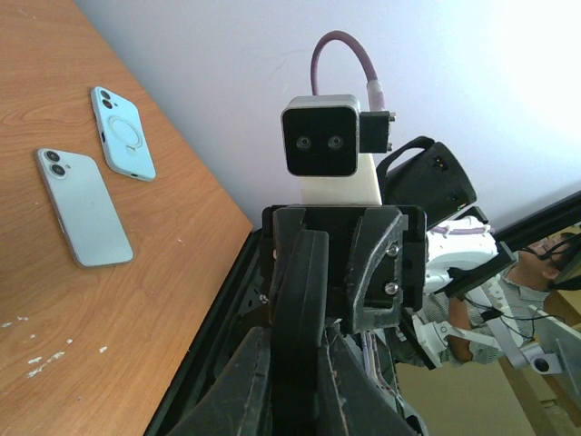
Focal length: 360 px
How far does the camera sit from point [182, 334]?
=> 42.4 cm
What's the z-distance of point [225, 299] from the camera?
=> 52.7 cm
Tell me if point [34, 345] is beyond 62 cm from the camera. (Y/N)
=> N
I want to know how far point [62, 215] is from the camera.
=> 36.3 cm
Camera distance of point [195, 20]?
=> 64.3 cm
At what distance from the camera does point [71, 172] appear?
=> 39.9 cm
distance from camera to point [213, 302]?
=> 51.0 cm
